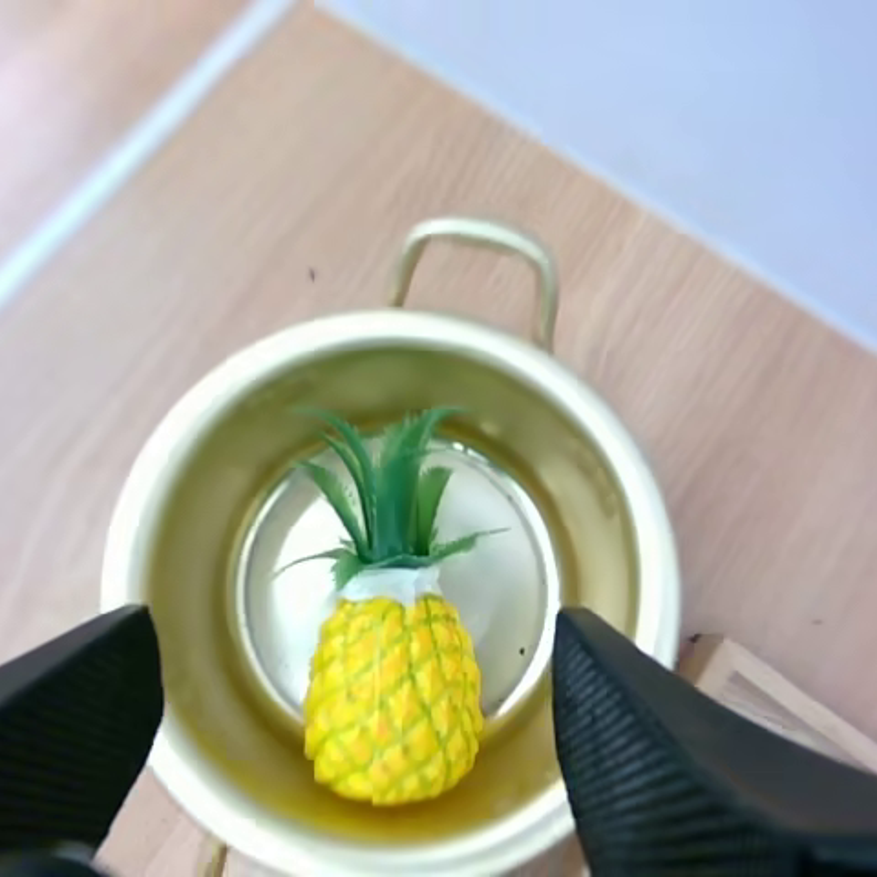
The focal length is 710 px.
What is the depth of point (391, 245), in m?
0.307
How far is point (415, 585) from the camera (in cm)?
22.1
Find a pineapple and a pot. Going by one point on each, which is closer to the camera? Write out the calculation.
Pineapple: pixel (391, 702), depth ≈ 20.3 cm
Pot: pixel (214, 512), depth ≈ 23.8 cm
Compare the depths: 20.3 < 23.8
Closer to the camera: pineapple
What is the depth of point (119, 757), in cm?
10.2
